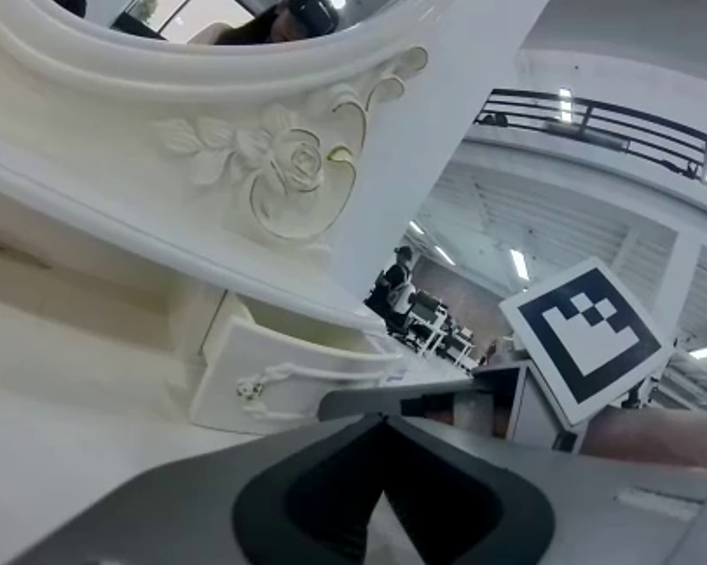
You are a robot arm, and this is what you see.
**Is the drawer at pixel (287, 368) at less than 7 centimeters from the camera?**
no

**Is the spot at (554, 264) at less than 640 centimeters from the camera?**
yes

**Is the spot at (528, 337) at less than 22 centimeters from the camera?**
yes

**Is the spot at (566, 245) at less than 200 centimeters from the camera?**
no

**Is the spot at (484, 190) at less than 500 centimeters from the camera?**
yes

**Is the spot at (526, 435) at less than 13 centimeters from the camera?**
yes

